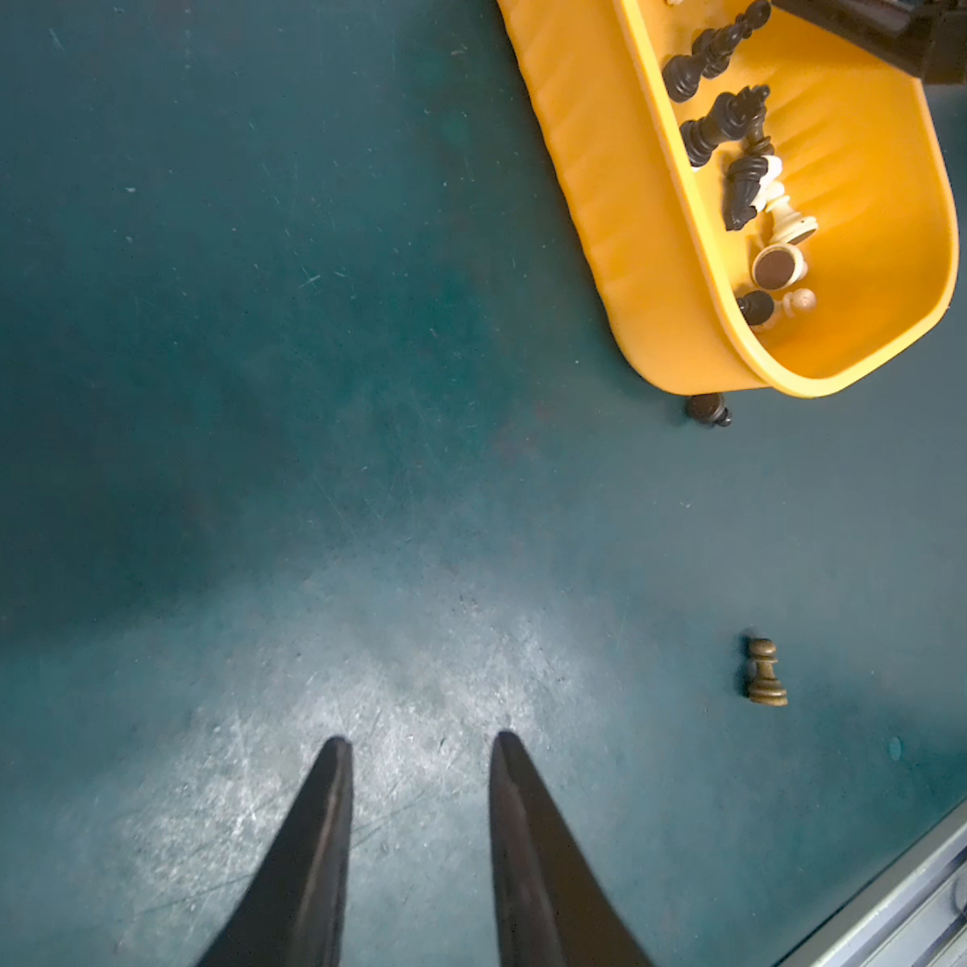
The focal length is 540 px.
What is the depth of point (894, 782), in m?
0.301
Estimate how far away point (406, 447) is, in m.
0.199
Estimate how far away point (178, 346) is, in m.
0.171
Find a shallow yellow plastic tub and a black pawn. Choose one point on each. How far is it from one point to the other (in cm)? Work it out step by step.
Shallow yellow plastic tub: at (848, 122), depth ≈ 25.4 cm
Black pawn: at (751, 166), depth ≈ 26.5 cm
Offset in the image plane ≈ 4.1 cm
Depth offset = 26.5 - 25.4 = 1.1 cm
Total distance = √(offset in the image plane² + depth offset²) = √(4.1² + 1.1²) = 4.2 cm
